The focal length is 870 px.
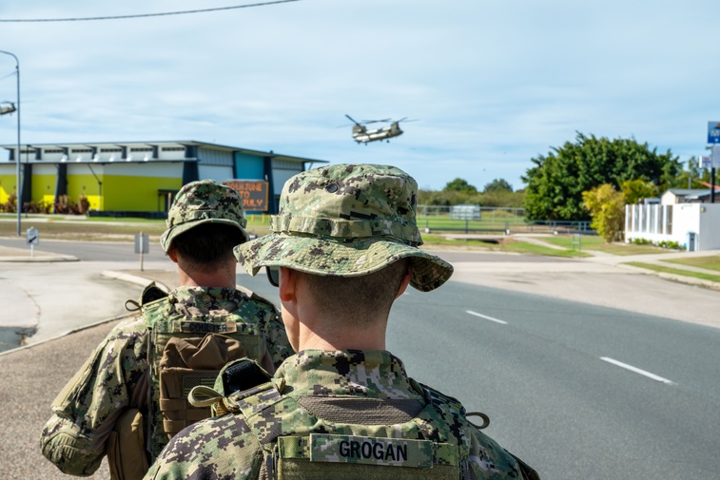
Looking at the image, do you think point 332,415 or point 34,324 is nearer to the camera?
point 332,415

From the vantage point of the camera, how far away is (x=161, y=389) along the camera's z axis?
311cm

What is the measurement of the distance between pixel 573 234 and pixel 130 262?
4240cm

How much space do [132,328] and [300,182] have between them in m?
1.41

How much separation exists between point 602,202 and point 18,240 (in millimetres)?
34359

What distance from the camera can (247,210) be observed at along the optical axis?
62.4 metres

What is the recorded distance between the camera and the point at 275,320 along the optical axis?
349 cm

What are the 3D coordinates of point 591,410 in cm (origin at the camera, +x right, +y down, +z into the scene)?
(217, 160, 816)

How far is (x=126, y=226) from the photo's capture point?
64072 mm

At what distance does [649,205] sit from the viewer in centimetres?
4888

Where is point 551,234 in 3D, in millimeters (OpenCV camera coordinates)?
(14897, -435, 68076)

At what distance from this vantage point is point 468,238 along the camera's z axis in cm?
5403

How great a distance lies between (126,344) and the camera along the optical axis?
319 centimetres

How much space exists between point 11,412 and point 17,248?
29.0 m

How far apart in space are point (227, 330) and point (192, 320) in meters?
0.14

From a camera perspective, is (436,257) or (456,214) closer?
(436,257)

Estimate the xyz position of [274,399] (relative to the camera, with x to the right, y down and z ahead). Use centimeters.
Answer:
(-18, 34, 184)

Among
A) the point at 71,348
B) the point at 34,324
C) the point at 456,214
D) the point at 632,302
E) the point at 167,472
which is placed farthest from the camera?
the point at 456,214

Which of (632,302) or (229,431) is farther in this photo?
(632,302)

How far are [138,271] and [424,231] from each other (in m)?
34.7

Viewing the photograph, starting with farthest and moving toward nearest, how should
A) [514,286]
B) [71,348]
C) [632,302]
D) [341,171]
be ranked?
[514,286], [632,302], [71,348], [341,171]

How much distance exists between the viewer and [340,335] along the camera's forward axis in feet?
6.30

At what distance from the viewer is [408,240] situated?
2.09m
